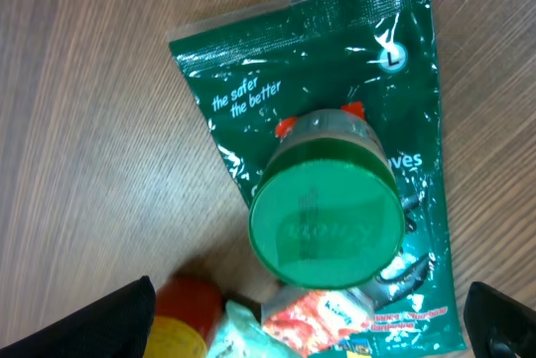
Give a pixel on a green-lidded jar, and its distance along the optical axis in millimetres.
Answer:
(326, 219), 131 mm
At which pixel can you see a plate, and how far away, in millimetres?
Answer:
No plate visible
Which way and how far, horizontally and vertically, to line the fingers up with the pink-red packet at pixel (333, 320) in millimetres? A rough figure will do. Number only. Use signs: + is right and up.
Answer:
[16, -119]
